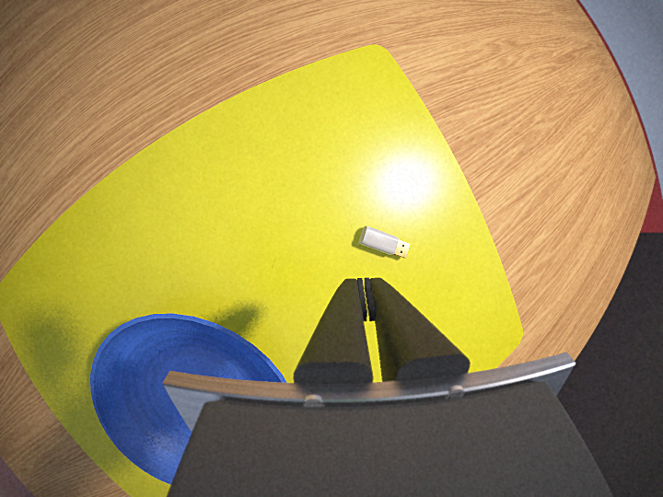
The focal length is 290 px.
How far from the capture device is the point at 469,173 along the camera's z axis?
0.799ft

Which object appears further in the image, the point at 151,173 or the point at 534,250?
the point at 534,250

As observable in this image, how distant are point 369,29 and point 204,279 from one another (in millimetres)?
267

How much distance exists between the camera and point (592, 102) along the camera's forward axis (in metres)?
0.32

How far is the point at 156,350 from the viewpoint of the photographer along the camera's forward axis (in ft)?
0.58

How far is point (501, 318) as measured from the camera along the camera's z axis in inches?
10.10

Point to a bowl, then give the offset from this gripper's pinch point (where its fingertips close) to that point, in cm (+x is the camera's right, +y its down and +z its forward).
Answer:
[143,372], offset (-16.1, 8.0, 4.0)

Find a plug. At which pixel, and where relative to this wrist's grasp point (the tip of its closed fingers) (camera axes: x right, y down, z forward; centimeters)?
[383,242], offset (2.4, -2.0, 7.7)

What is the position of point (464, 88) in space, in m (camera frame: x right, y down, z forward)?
(0.137, -0.165, 0.243)

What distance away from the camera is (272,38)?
199 millimetres

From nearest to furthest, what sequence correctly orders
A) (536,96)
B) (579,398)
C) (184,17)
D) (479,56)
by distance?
(184,17)
(479,56)
(536,96)
(579,398)

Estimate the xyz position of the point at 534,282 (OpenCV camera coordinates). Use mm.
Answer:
(231, 38, 269)

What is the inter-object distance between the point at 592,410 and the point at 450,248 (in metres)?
0.52

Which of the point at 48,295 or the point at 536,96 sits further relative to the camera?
the point at 536,96

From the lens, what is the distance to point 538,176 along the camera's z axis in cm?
26.9

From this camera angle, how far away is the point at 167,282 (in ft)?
0.61

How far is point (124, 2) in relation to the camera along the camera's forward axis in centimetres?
16.1

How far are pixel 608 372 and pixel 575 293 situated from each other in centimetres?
32.5

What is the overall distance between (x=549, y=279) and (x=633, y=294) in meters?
0.56
